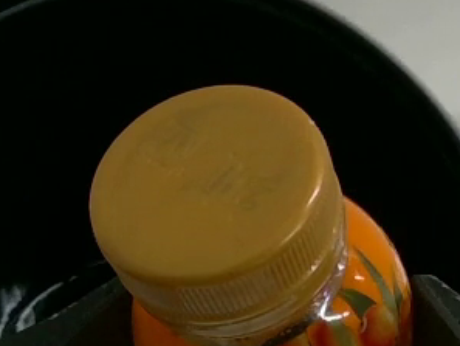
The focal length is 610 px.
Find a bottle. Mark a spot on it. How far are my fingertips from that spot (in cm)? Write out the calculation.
Where the fingertips would meet: pixel (288, 289), depth ≈ 14.9 cm
Bottle: pixel (271, 307), depth ≈ 9.4 cm
Forward = object depth − fingertip depth = 9.4 − 14.9 = -5.5 cm
Right of the fingertips ≈ 0.0 cm
Down from the fingertips ≈ -0.3 cm
Distance = √(forward² + right² + down²) = √((-5.5)² + 0.0² + (-0.3)²) = 5.5 cm
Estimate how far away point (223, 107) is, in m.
0.100
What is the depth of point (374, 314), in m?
0.119
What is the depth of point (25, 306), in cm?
31.6
